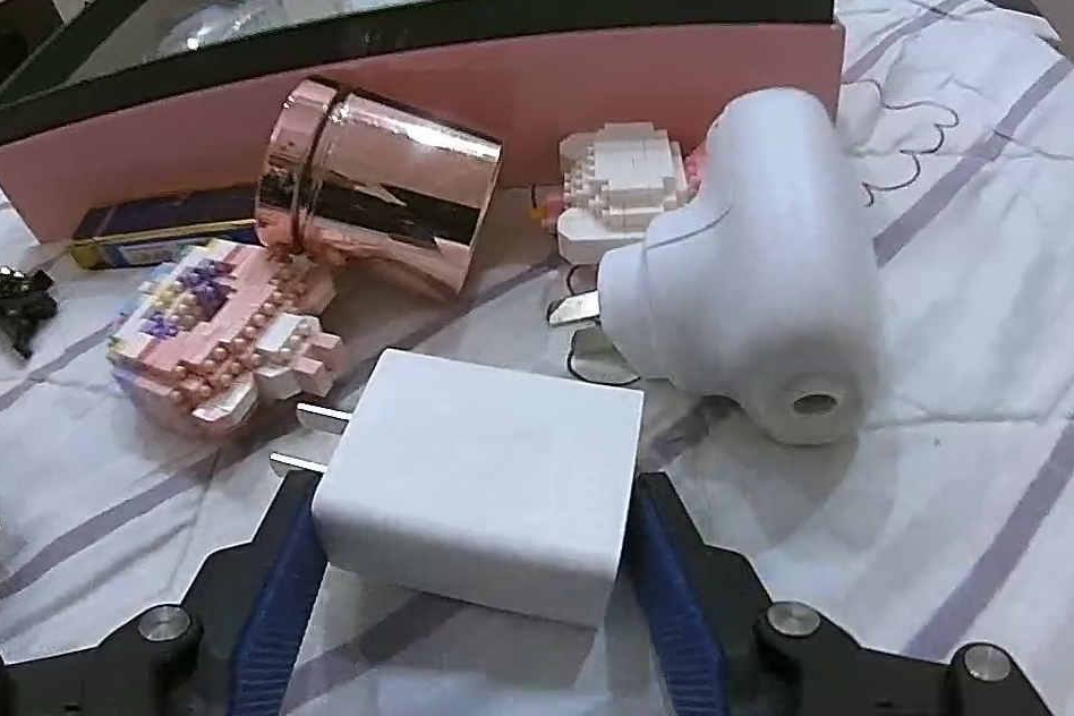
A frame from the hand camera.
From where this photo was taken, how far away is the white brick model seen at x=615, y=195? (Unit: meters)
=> Roughly 0.15 m from the viewpoint.
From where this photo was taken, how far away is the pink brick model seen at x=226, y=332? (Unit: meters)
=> Roughly 0.15 m from the viewpoint.
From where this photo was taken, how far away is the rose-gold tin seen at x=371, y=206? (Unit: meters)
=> Roughly 0.15 m from the viewpoint.
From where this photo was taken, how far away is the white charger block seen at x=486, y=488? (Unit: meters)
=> Roughly 0.11 m from the viewpoint.
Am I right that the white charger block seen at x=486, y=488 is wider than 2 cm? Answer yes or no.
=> yes
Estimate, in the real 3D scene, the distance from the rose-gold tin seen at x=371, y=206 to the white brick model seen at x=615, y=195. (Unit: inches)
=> They're about 2 in apart.
